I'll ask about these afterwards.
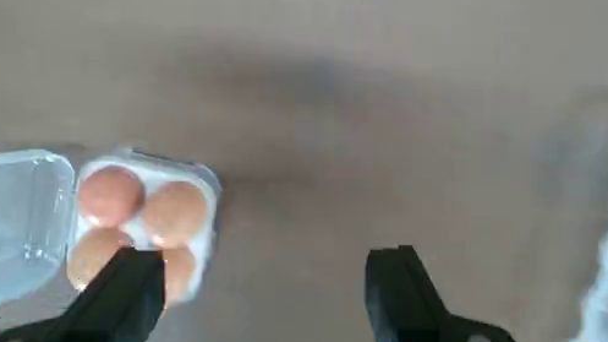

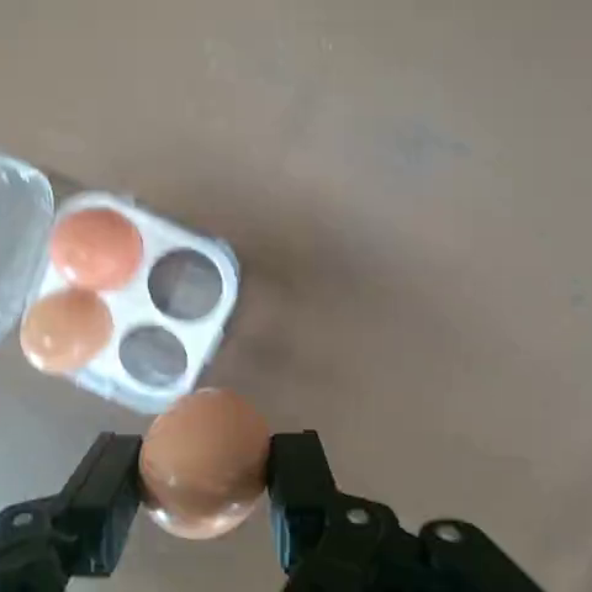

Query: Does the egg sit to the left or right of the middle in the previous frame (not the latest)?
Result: left
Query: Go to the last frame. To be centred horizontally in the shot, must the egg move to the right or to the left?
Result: right
